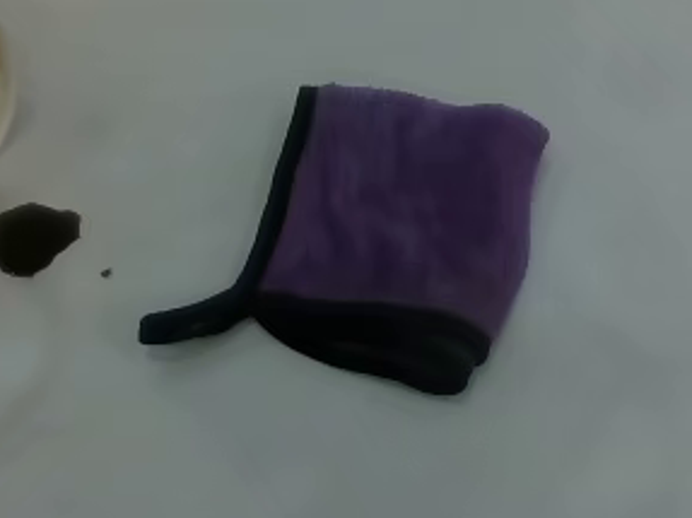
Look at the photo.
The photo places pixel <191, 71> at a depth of 26.2 inches.
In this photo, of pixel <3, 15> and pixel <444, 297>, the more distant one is pixel <3, 15>.
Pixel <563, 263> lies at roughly 23.2 inches from the camera.
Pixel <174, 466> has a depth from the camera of 21.6 inches.
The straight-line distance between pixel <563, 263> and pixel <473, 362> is 2.5 inches.
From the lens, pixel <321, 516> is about 20.9 inches away.
